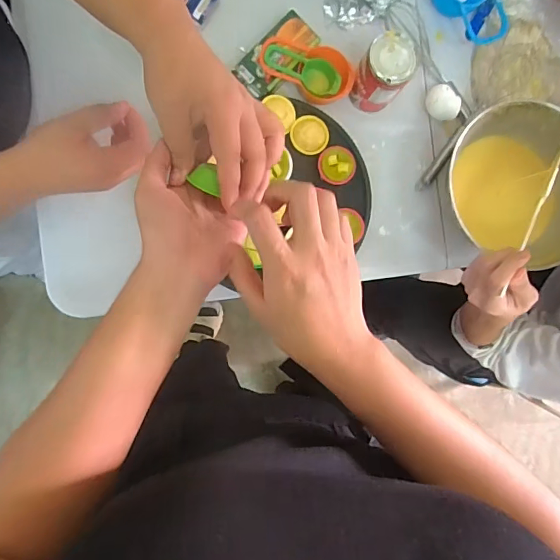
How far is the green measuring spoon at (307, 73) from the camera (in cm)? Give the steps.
Edge pixels: (267, 46), (339, 90)
Physical size across the line of sight ~ 12.5 cm
Apparent size = sqrt((339 - 267)**2 + (90 - 46)**2) = 84 px
Focal length ~ 450 px
Distance = focal length * physical size / apparent size = 450 * 12.5 / 84 = 67.0 cm
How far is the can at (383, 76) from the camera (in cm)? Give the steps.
Edge pixels: (405, 35), (359, 110)
Physical size across the line of sight ~ 12.5 cm
Apparent size = sqrt((405 - 359)**2 + (110 - 35)**2) = 88 px
Distance = focal length * physical size / apparent size = 450 * 12.5 / 88 = 63.9 cm
